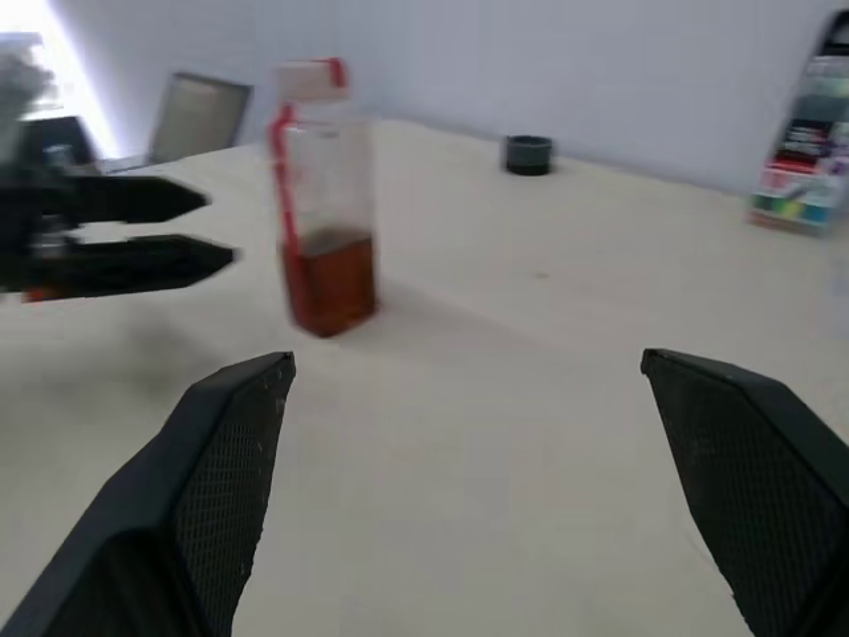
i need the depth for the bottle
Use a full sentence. The scene depth at the bottle is 30.7cm.
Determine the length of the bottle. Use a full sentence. In real life, the bottle is about 17.2cm long.
